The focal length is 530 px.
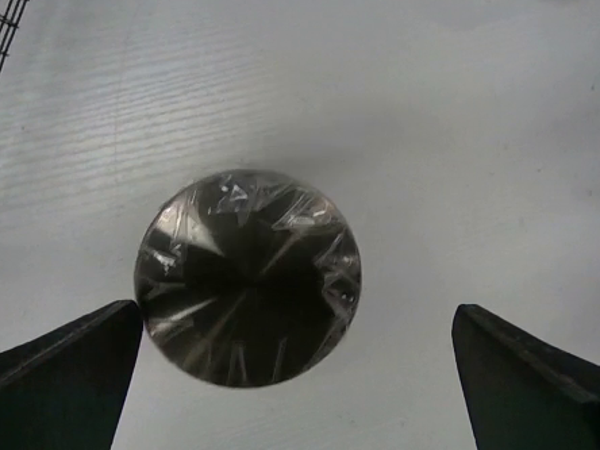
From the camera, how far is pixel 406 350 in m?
0.335

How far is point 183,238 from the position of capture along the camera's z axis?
0.151 metres

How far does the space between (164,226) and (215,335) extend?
0.115 ft

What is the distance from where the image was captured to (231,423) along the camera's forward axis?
320mm

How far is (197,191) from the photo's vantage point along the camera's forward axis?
0.501ft

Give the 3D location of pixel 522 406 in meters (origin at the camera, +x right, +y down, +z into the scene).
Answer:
(0.042, 0.034, 0.097)

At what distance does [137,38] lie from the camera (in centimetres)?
28.3

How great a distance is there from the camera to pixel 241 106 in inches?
11.70

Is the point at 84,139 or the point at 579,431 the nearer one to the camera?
the point at 579,431

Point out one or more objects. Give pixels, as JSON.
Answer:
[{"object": "film-wrapped jar", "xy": [247, 280]}]

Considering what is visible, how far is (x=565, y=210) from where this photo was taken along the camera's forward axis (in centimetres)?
34.3

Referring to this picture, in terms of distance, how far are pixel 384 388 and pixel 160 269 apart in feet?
0.747

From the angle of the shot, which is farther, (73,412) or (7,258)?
(7,258)

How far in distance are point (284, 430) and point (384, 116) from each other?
203 millimetres

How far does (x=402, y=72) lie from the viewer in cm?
31.1

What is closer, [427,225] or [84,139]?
[84,139]

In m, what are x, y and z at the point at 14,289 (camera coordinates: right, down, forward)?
(-0.155, 0.035, 0.288)

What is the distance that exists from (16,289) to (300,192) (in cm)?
20.7
